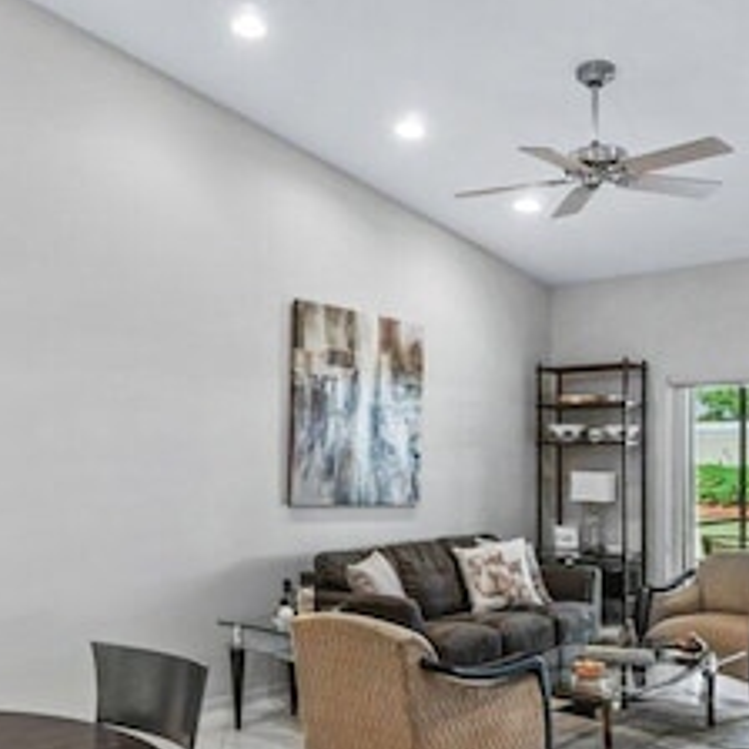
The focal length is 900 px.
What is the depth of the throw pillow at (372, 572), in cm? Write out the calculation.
Edges: (344, 575), (399, 576)
True size ≈ 32.2 cm
Size in the image = √((399 − 344)² + (576 − 575)²) = 55 px
Distance = focal length × true size ÷ size in the image = 900 × 32.2 ÷ 55 = 526.9 cm
